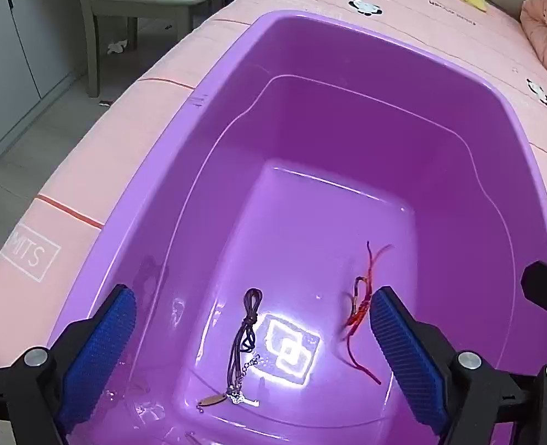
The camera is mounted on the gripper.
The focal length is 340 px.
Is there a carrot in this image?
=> Nope.
